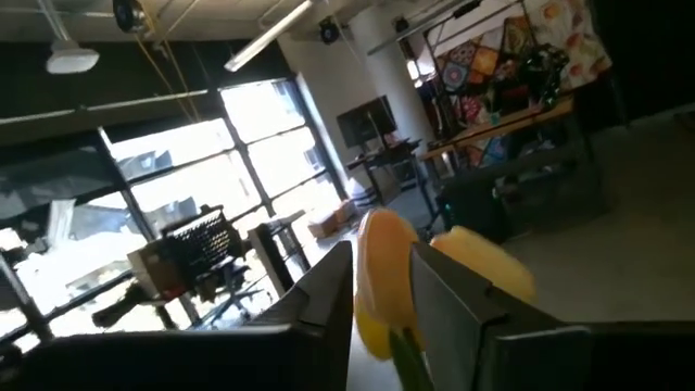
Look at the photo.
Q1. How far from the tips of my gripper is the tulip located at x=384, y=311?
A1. 36 mm

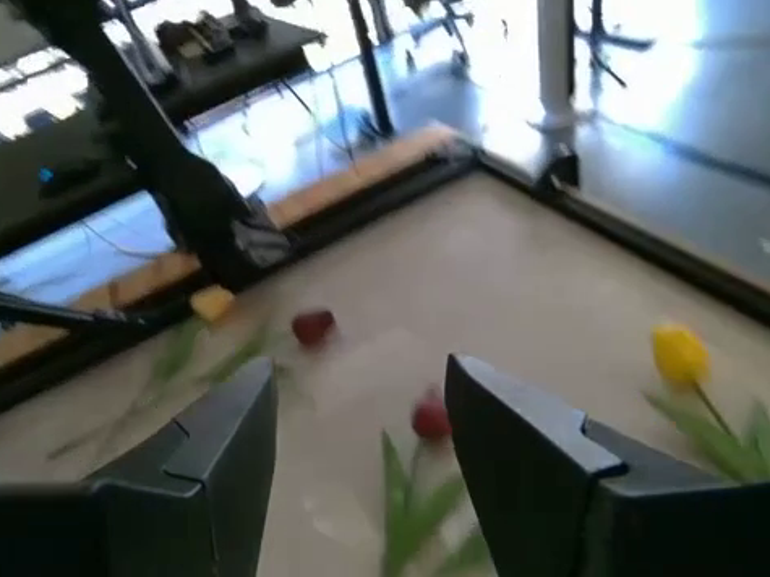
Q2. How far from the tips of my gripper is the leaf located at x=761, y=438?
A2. 390 mm

